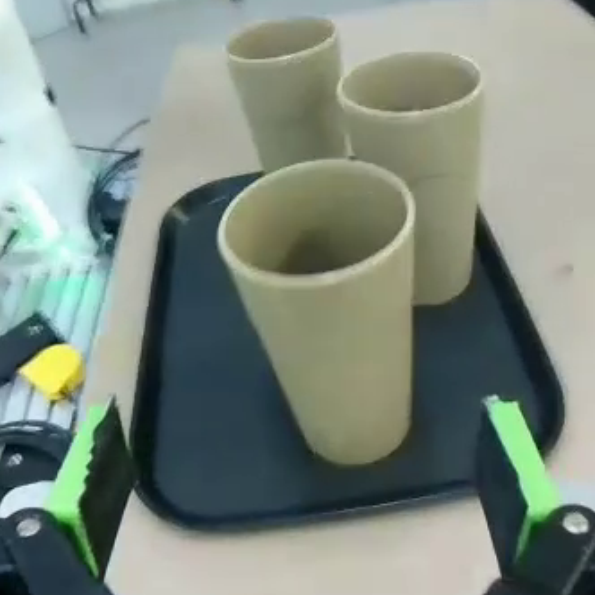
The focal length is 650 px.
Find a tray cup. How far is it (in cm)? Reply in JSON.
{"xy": [316, 239], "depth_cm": 33.6}
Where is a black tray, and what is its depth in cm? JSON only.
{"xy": [224, 461], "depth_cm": 36.9}
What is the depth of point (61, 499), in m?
0.103
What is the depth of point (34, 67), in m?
0.741
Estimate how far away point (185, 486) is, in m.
0.359
